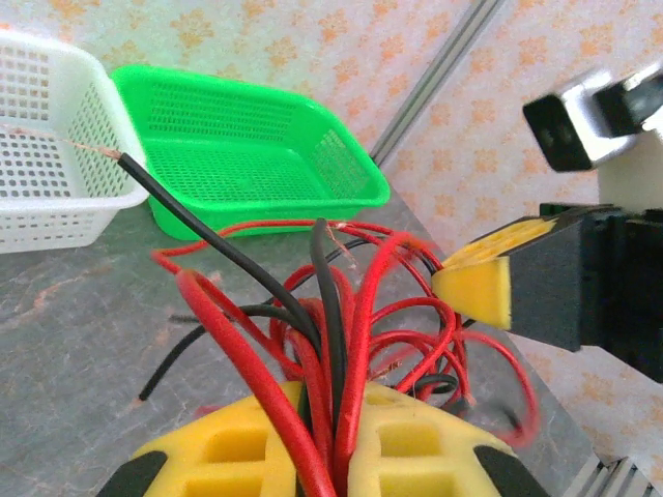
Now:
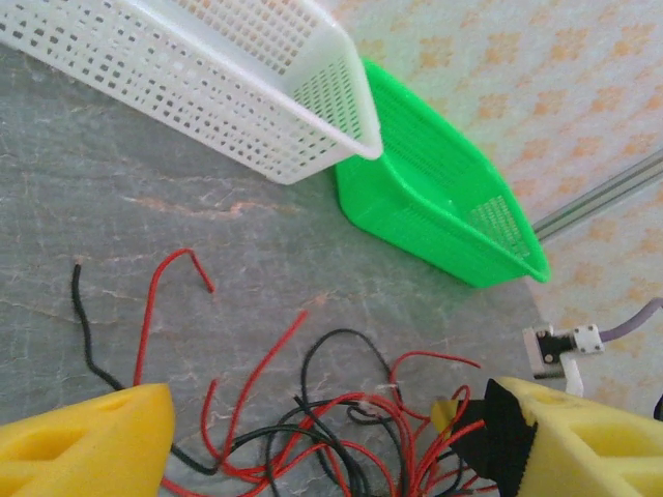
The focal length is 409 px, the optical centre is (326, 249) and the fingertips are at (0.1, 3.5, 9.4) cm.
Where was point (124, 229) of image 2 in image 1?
out of view
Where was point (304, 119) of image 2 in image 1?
[53, 211]
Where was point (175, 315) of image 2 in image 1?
[4, 442]
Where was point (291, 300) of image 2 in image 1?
[130, 356]
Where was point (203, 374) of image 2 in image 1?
[52, 477]
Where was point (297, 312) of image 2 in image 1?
[139, 363]
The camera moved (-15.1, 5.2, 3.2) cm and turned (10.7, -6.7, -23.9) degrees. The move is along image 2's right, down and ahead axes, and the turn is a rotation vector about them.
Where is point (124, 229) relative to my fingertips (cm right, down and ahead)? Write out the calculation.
In image 1: out of view, so can't triangulate
Depth ≈ 28.2 cm
Right of the camera = (x − centre x) × depth ÷ focal length = (124 − 326) × 28.2 ÷ 409 = -13.9 cm
Down from the camera = (y − centre y) × depth ÷ focal length = (229 − 249) × 28.2 ÷ 409 = -1.4 cm
From the fingertips = (right, down, depth) − fingertips = (-13.9, -1.4, 28.2) − (0.1, 3.5, 9.4) = (-14.0, -4.9, 18.8) cm
Between the fingers? no
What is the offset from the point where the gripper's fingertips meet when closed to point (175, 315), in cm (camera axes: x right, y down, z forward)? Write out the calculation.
In image 1: (4, 442)
Lens distortion: small
Corrected for the turn = (4, 442) rotated by (-10.7, 6.7, 23.9) degrees = (-8, 377)
Disparity in x = -8 − 175 = -183 px
Pixels from centre = -8 − 326 = -334 px
Depth = (focal length × move right − pixels from centre × move ahead) ÷ disparity = (409 × (-15.1) − (-334) × 3.2) ÷ (-183) = (-6175.9 − (-1068.8)) ÷ (-183) = -5107.1 ÷ (-183) = 27.9 cm
Right of the camera = (x − centre x) × depth ÷ focal length = (175 − 326) × 27.9 ÷ 409 = -10.3 cm
Down from the camera = (y − centre y) × depth ÷ focal length = (315 − 249) × 27.9 ÷ 409 = 4.5 cm
From the fingertips = (right, down, depth) − fingertips = (-10.3, 4.5, 27.9) − (0.1, 3.5, 9.4) = (-10.4, 1.0, 18.5) cm
Between the fingers? no
